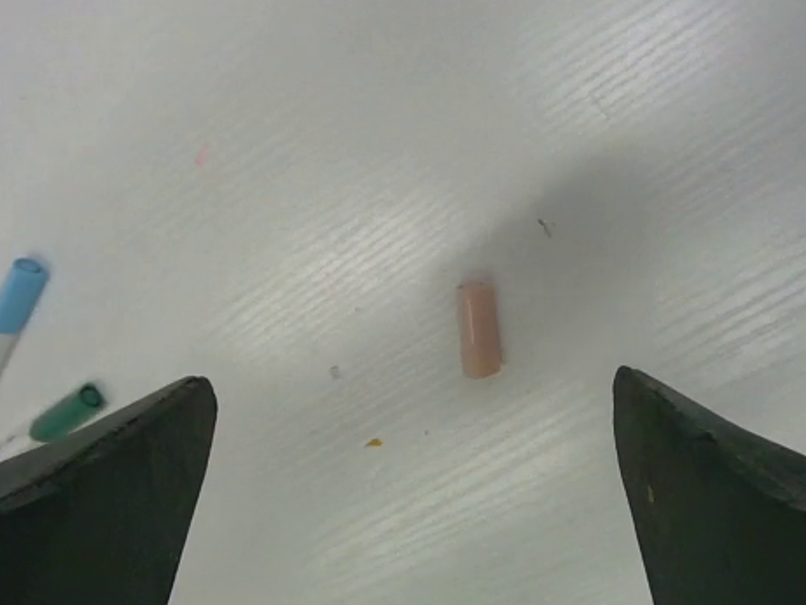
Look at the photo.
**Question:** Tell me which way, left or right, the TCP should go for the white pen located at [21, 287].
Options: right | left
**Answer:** left

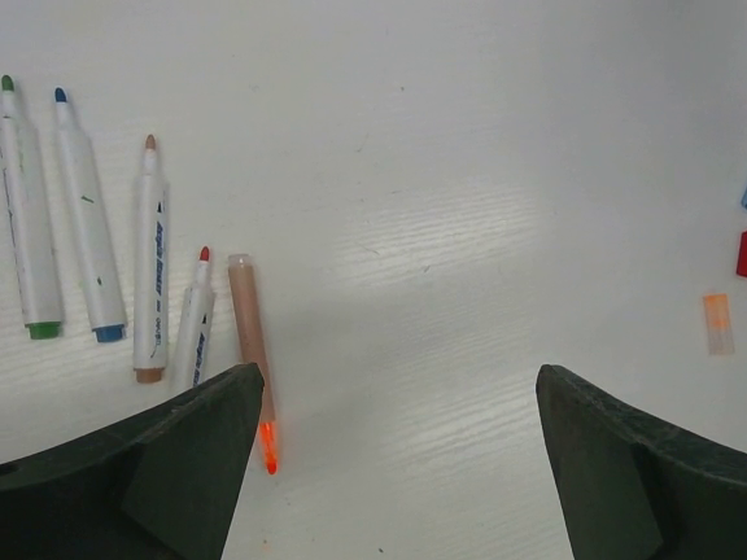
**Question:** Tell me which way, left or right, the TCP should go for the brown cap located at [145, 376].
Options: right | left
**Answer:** left

